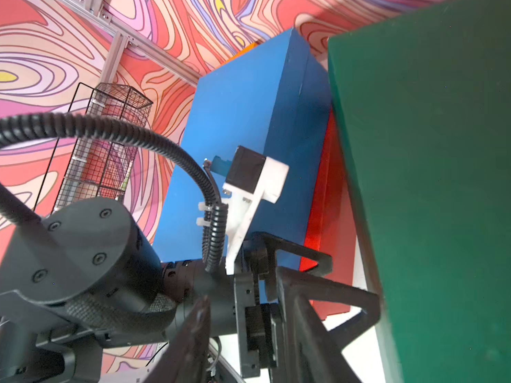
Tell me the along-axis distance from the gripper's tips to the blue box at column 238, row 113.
28.5 cm.

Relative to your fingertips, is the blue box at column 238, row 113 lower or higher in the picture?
Higher.

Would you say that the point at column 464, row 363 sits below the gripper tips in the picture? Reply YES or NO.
YES.

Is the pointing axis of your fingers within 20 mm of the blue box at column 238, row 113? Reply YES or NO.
NO.

